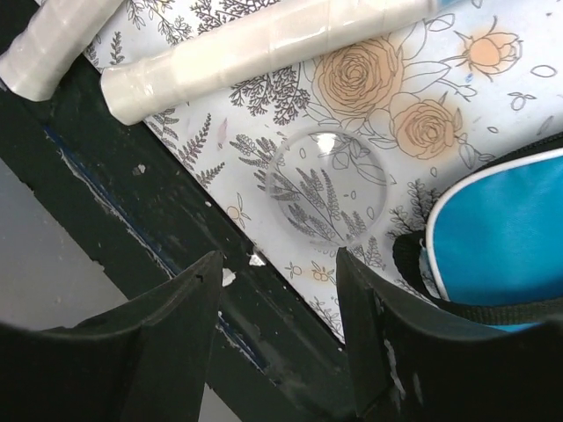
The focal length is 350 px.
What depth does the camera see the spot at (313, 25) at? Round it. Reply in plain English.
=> Depth: 0.14 metres.
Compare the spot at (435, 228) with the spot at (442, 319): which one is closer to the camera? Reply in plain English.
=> That would be the spot at (442, 319).
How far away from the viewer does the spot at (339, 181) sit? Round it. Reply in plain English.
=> Somewhere near 0.18 metres.
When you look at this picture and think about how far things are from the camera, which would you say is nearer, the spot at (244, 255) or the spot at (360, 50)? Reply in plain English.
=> I'd say the spot at (360, 50).
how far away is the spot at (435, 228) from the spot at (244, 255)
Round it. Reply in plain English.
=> Around 0.12 metres.
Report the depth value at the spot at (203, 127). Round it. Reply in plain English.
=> I'd say 0.20 metres.
